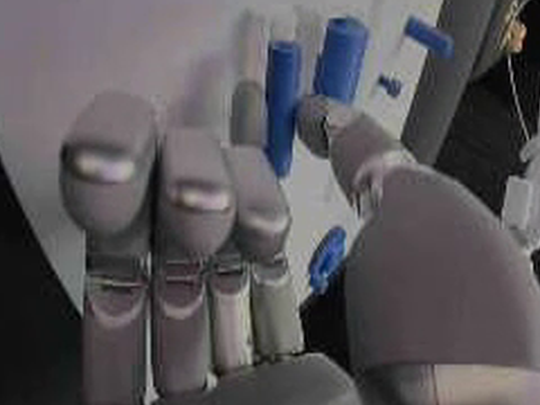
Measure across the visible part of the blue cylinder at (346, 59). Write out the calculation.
Actual span ~ 2.1 cm
Edge pixels: (322, 53), (361, 63)
Span in pixels = sqrt((361 - 322)**2 + (63 - 53)**2) = 40 px
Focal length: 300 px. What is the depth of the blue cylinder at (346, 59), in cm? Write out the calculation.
Distance = focal length * actual span / span in pixels = 300 * 2.1 / 40 = 15.8 cm
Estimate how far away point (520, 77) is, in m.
2.304
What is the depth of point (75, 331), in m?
0.129
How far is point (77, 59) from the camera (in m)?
0.082
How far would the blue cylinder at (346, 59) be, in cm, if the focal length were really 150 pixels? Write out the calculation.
Distance = focal length * actual span / span in pixels = 150 * 2.1 / 40 = 7.9 cm
